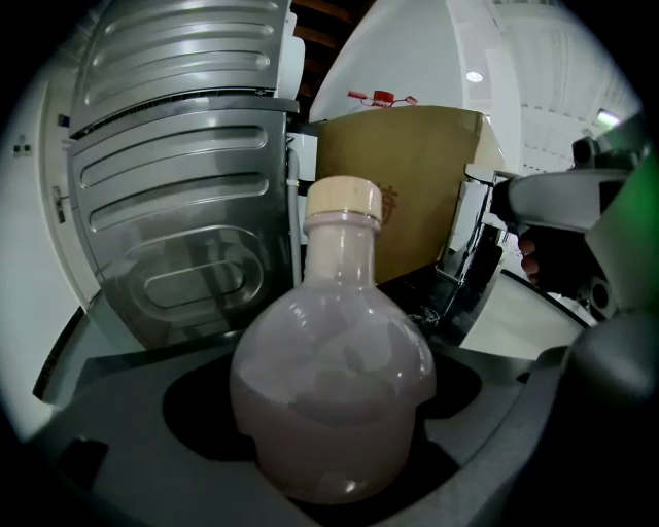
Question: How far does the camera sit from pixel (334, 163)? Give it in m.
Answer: 0.458 meters

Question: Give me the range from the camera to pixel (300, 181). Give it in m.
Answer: 0.883 meters

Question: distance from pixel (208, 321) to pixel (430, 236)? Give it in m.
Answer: 0.560 meters

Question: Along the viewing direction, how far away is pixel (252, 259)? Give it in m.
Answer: 0.340 meters

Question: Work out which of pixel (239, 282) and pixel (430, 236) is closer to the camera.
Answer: pixel (430, 236)

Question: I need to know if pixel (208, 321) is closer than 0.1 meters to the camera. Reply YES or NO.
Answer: NO

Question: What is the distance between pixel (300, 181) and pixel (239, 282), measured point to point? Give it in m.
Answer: 0.775 meters

